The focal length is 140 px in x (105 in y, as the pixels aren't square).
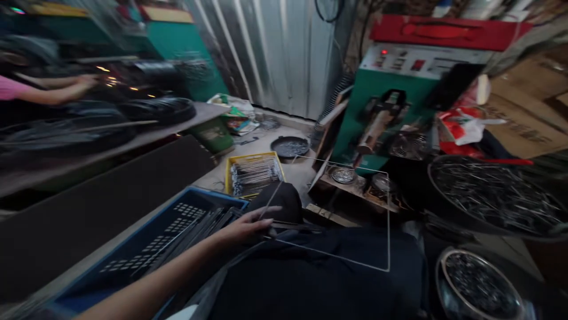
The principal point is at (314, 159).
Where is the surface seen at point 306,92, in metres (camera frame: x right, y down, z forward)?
(-0.078, -0.849, 1.323)

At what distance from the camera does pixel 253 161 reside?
43.26 inches

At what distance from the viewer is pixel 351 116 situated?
0.688 metres

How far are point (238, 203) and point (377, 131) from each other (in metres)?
0.851

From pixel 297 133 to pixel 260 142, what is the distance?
0.415 metres

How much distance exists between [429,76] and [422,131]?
28.1 centimetres

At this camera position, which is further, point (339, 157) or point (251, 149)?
point (251, 149)

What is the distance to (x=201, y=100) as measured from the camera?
4.084ft

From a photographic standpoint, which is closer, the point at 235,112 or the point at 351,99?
the point at 351,99

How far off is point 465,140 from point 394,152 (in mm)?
293

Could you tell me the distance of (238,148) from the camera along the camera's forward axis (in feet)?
4.828

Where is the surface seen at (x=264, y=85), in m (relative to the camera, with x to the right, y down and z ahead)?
(-0.526, -1.020, 1.456)

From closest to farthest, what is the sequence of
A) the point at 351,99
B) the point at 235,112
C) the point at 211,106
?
1. the point at 351,99
2. the point at 211,106
3. the point at 235,112

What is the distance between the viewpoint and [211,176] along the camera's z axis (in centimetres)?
118.3

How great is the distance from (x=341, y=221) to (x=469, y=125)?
0.902 m

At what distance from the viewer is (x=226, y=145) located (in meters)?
1.294

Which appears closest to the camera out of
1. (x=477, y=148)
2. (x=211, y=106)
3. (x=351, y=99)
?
(x=351, y=99)

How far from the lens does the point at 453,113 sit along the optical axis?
645mm

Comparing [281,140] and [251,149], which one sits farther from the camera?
[281,140]

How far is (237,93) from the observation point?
5.394 ft

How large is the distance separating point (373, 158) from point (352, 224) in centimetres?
54.9

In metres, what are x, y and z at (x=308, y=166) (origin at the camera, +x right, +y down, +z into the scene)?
(-0.058, 0.076, 1.263)

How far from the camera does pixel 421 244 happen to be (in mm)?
605
